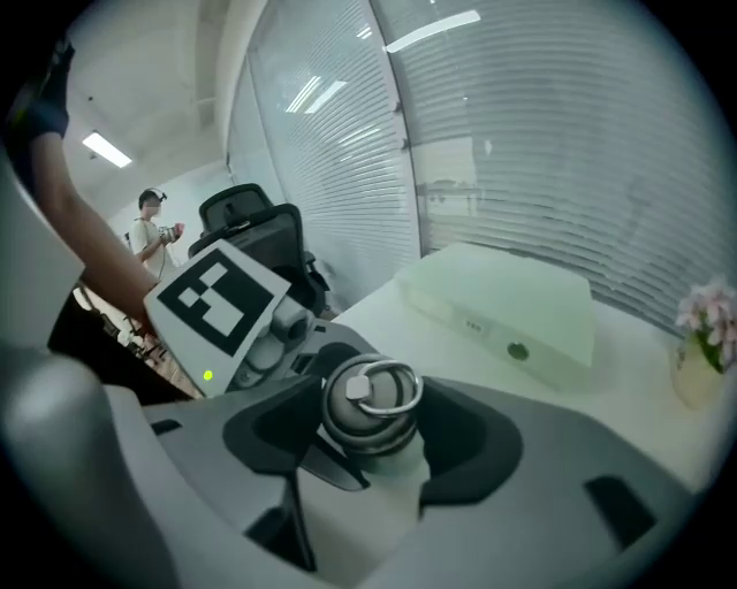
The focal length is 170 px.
[request] How much is the distance from the lid at (370, 406) to the point at (420, 145)? Reply in plain English.
[reply] As the crow flies, the lid at (370, 406) to the point at (420, 145) is 535 millimeters.
[request] Checking: how far is the point at (496, 185) from my camera right now? Reply in plain English.
[reply] The point at (496, 185) sits 293 millimeters from the camera.
[request] In this picture, how far from the camera is the lid at (370, 406)? Reply in plain English.
[reply] The range from the camera to the lid at (370, 406) is 77 millimeters.
[request] Camera-to-point at (502, 171) range? Reply in plain English.
[reply] From the lens, the point at (502, 171) is about 267 millimeters away.
[request] Estimate depth: the point at (473, 198). Reply in plain English.
[reply] The point at (473, 198) lies at roughly 348 millimeters from the camera.
